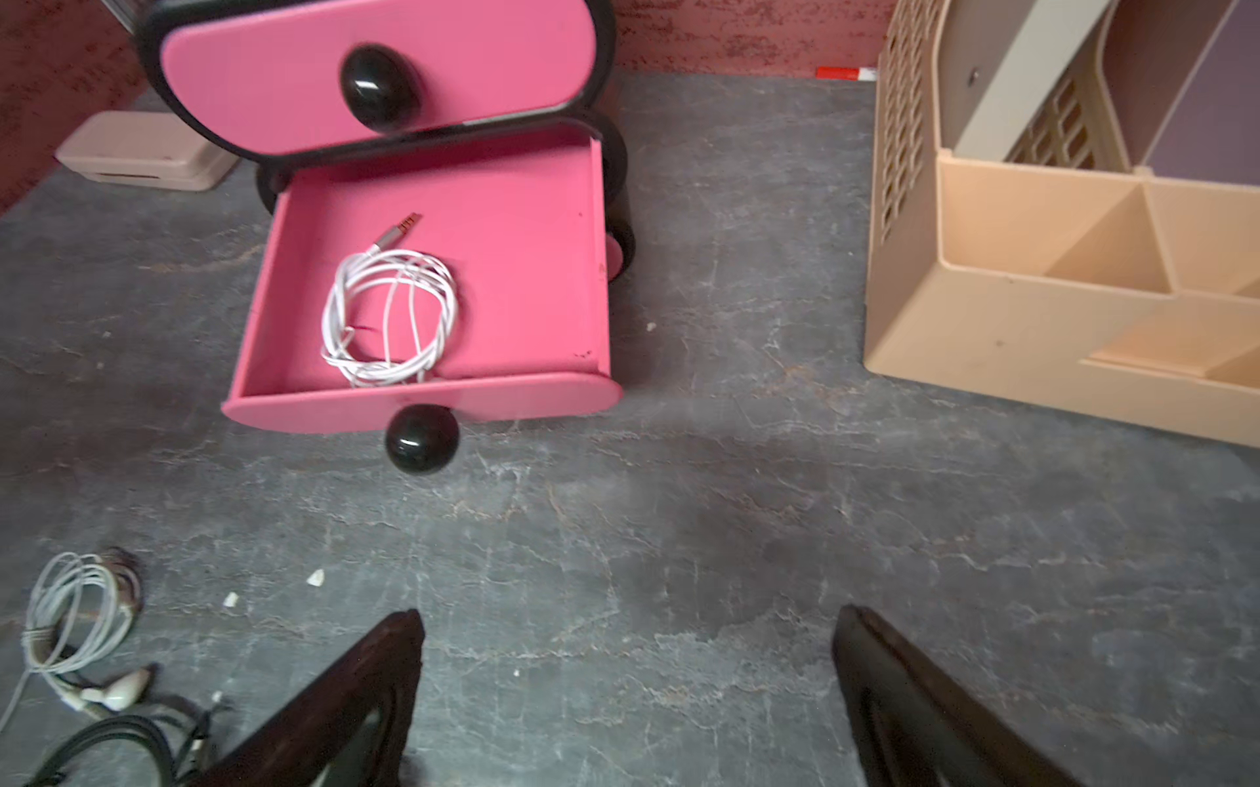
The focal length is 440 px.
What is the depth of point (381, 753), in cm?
8.2
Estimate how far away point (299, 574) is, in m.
0.249
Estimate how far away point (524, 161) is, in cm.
26.0
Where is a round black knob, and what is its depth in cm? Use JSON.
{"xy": [378, 77], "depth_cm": 17.2}
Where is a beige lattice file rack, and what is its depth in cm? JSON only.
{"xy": [1065, 288], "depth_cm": 17.9}
